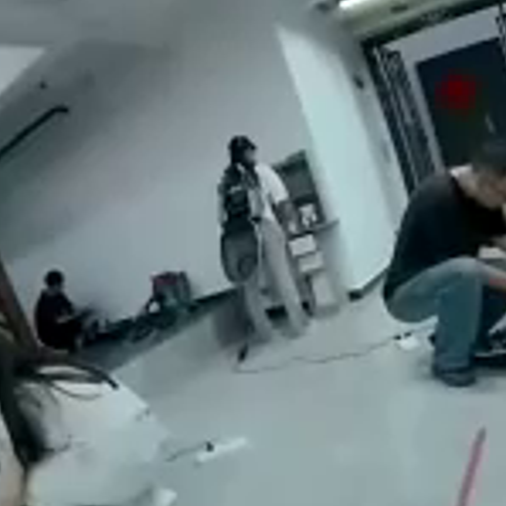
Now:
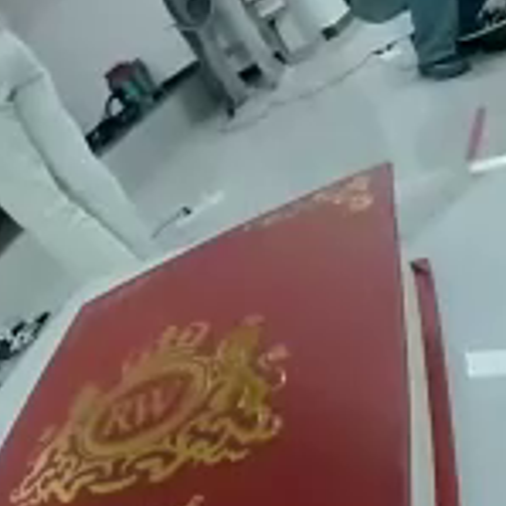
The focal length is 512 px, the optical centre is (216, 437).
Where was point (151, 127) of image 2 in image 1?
[183, 341]
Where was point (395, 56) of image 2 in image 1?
[412, 346]
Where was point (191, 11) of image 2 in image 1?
[241, 269]
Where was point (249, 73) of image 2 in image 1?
[276, 312]
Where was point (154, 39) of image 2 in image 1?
[201, 257]
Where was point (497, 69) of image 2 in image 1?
[499, 389]
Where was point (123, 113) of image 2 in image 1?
[159, 315]
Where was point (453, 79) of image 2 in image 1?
[459, 389]
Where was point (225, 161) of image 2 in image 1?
[243, 403]
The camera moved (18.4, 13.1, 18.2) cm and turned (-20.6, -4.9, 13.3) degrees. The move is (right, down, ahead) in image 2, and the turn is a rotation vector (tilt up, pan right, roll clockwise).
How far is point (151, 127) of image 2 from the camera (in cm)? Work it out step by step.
Same point in image 1: (183, 341)
Lens distortion: too large to triangulate
Depth ~ 317.6 cm
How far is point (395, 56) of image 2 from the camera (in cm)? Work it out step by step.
Same point in image 1: (412, 346)
Lens distortion: too large to triangulate
Depth ~ 191.5 cm
